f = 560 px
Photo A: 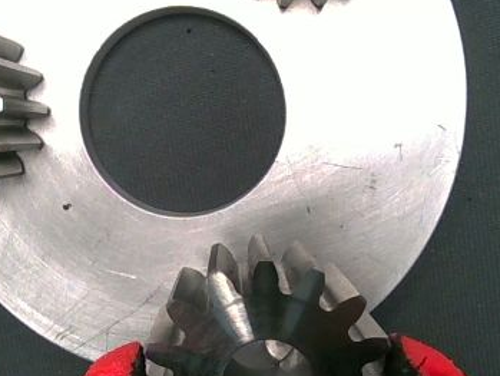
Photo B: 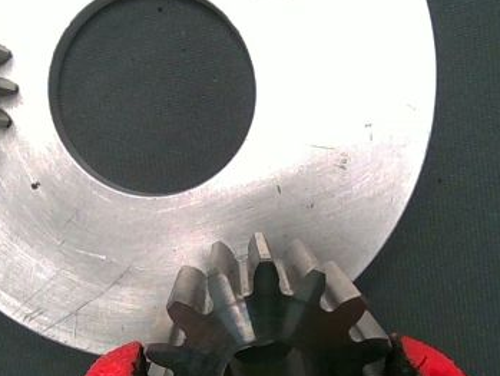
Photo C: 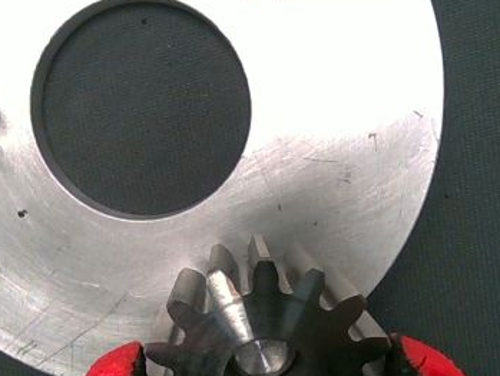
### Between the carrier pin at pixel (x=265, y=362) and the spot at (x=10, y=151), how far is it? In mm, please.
74 mm

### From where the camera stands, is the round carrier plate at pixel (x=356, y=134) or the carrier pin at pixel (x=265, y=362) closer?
the carrier pin

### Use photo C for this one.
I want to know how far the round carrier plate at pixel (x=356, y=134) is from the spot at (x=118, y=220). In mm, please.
57 mm

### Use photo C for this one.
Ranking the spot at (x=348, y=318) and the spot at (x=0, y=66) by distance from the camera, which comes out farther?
the spot at (x=0, y=66)

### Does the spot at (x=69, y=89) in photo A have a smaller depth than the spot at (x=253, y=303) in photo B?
no

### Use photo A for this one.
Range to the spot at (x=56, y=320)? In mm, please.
136 mm

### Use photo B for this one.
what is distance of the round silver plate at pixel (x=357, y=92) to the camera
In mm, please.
134 mm

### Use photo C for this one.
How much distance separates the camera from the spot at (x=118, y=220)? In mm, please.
125 mm

